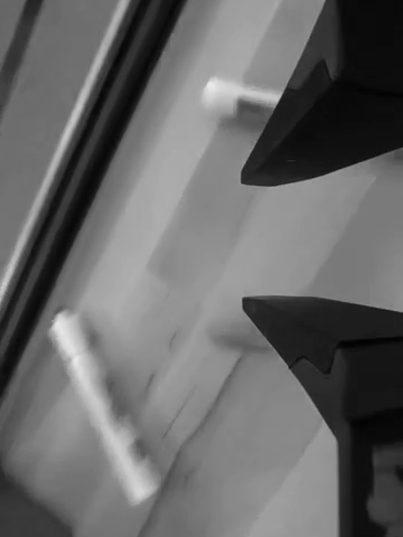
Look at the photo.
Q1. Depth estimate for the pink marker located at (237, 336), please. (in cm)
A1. 19.8

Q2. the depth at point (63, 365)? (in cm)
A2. 24.3

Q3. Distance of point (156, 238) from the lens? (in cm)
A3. 21.8

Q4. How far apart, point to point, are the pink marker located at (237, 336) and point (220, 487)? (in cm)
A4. 9.1

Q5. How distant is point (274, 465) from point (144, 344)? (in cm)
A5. 10.0

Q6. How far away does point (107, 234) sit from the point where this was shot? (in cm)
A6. 22.8

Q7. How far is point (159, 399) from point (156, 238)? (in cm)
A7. 9.8

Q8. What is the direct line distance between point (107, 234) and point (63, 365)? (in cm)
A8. 9.4

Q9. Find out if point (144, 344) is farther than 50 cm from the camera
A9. No

